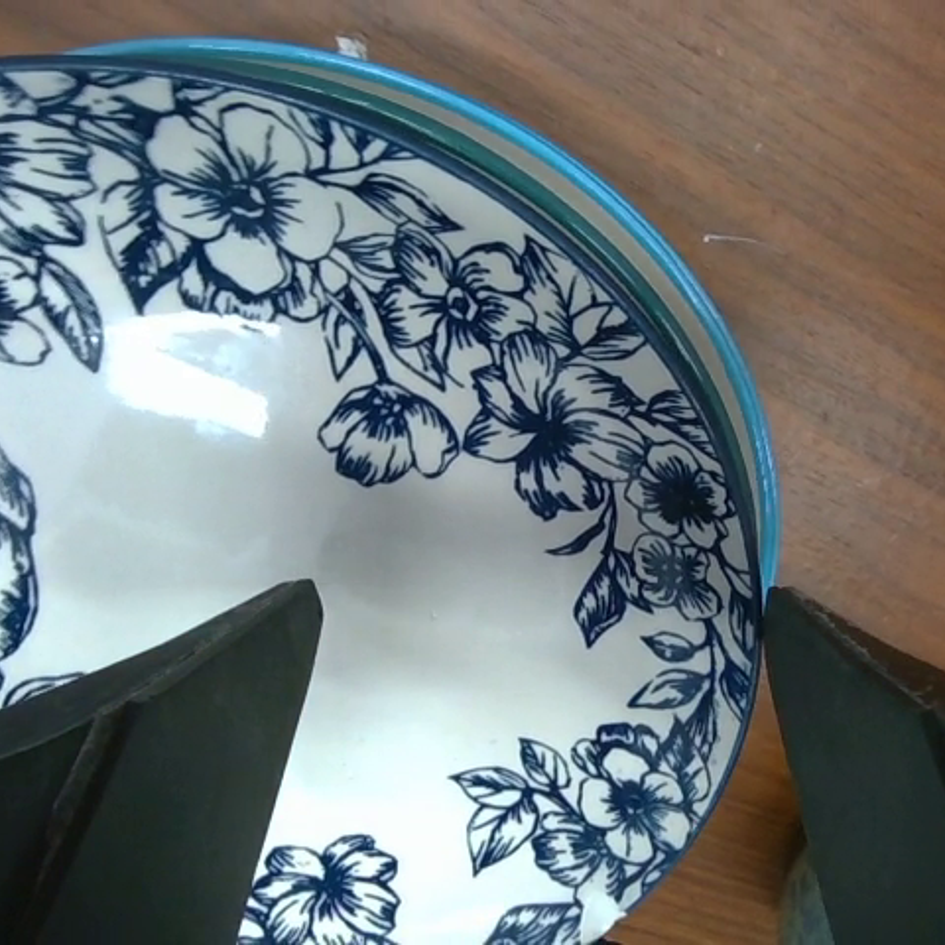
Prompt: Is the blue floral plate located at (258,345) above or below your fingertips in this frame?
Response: above

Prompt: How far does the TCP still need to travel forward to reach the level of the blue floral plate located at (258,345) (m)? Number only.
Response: 0.028

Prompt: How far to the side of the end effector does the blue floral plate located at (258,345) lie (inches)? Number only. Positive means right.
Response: -1.9

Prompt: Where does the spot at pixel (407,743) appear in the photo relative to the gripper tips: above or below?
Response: below

